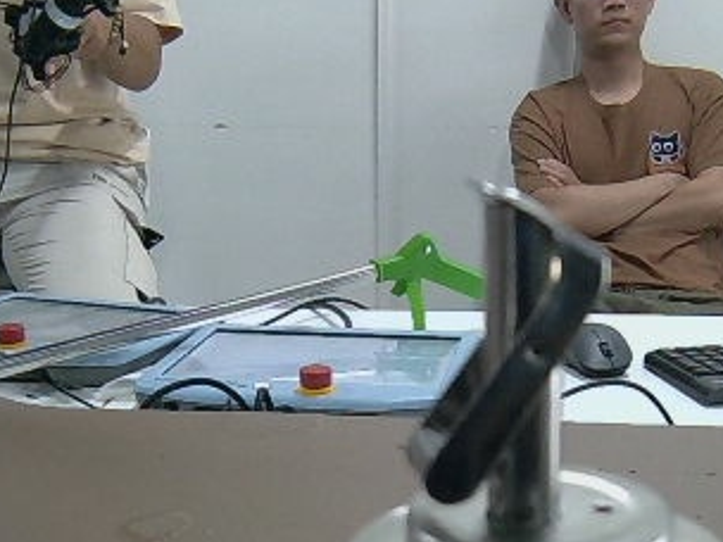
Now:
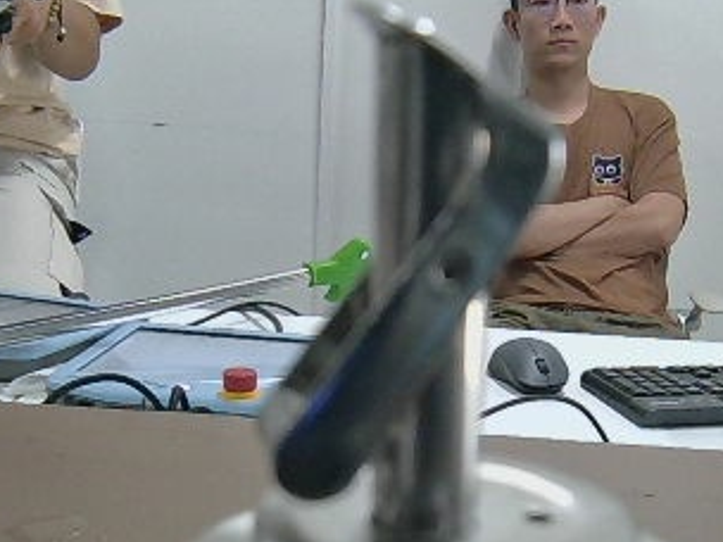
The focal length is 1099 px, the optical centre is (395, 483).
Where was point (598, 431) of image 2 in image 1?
[661, 413]
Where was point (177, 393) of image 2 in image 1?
[261, 393]
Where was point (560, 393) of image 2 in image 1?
[623, 376]
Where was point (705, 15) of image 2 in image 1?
out of view
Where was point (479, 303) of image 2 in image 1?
[560, 365]
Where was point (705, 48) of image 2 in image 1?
out of view
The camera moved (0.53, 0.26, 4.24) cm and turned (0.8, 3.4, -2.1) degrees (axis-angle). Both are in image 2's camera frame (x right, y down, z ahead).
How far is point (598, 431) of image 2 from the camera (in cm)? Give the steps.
Match in image 1: (661, 413)
Lens distortion: small
With the camera's turn undone = (661, 413) rotated by (-0.8, -3.4, 2.1) degrees = (595, 438)
Shift in y = 438 − 431 = 7 px, too small to triangulate
Depth by eye ≈ 97.0 cm
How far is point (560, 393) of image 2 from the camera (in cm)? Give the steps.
Match in image 1: (623, 376)
Lens distortion: small
With the camera's turn undone = (623, 376) rotated by (-0.8, -3.4, 2.1) degrees = (559, 400)
Shift in y = 400 − 393 = 7 px, too small to triangulate
Depth by eye ≈ 108.5 cm
